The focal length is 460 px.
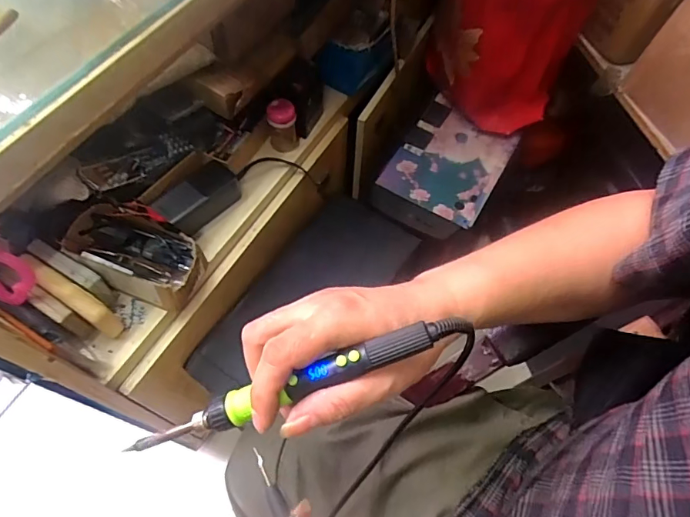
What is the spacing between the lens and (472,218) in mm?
845

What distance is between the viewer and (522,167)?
1.23 m

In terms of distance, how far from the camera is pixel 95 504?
970mm

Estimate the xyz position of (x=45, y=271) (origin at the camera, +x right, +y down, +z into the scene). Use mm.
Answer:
(-379, 16, 576)

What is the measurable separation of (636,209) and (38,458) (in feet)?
3.98

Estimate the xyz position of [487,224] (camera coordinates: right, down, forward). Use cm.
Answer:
(41.2, -9.9, 132.3)

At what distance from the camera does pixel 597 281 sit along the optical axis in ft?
1.19

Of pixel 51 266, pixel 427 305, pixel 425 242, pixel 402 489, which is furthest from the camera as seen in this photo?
pixel 425 242

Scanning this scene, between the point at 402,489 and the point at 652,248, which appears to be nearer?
the point at 652,248

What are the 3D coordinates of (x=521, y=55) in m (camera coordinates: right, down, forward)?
(0.324, -0.372, 0.836)

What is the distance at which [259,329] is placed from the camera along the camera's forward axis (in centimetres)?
29.3

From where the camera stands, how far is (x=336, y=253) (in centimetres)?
82.6

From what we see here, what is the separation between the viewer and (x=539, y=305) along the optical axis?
356mm

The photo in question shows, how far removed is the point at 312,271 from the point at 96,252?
35.3cm

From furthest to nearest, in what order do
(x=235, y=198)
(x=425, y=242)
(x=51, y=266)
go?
1. (x=425, y=242)
2. (x=235, y=198)
3. (x=51, y=266)

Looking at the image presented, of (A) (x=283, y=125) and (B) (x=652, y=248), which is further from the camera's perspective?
(A) (x=283, y=125)

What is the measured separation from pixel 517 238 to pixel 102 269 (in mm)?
493

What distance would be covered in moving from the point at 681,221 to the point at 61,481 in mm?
1200

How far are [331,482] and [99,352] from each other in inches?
13.70

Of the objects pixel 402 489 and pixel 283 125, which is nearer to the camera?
pixel 402 489

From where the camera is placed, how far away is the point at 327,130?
83.0cm

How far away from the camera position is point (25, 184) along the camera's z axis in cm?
32.6

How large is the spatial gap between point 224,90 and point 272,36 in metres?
0.13
